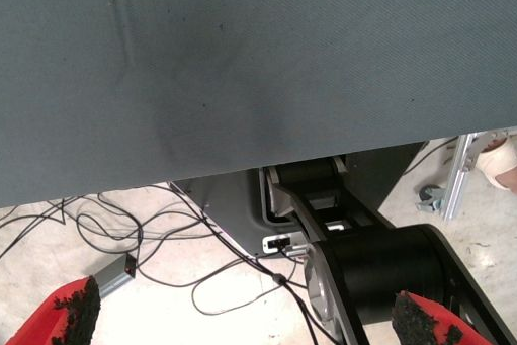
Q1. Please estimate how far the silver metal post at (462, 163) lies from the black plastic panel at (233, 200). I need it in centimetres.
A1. 71.3

